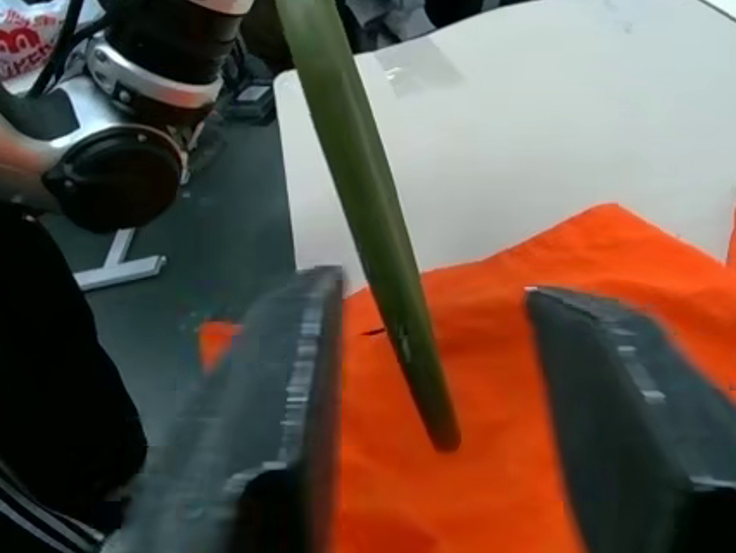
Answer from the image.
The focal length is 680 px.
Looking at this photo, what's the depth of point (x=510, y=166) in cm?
45.7 centimeters
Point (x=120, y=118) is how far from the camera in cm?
32.9 centimeters
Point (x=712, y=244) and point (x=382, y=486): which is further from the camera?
point (x=712, y=244)
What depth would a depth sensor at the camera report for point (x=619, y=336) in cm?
7.5 centimeters
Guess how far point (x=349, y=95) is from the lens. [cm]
9.1 centimeters
